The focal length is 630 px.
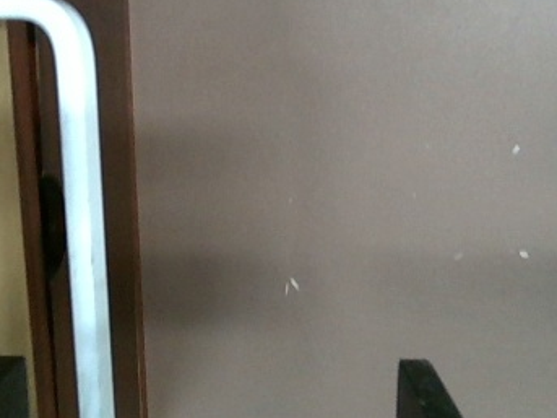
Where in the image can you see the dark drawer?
(77,2)

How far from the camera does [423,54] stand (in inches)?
12.29

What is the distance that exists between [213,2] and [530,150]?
17.7 cm

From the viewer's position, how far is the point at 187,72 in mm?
325

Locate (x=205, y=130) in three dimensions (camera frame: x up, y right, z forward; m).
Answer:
(0.042, -0.039, 0.331)

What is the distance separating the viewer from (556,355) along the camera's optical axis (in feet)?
1.13

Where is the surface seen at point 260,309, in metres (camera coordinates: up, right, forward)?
(-0.055, -0.010, 0.353)

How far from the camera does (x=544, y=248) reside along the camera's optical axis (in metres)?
0.33

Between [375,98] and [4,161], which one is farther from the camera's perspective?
[375,98]

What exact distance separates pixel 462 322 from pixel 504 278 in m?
0.03

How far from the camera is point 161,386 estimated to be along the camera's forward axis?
371mm

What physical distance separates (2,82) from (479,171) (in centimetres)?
23.3

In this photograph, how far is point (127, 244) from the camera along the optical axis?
329mm

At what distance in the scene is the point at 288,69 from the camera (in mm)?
320

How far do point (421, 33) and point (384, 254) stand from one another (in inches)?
4.56

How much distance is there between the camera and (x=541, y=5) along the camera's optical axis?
302mm

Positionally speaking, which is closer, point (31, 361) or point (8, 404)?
point (8, 404)

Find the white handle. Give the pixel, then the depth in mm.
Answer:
[82,246], 183 mm

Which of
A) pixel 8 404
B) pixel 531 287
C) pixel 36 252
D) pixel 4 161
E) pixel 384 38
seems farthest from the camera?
pixel 531 287
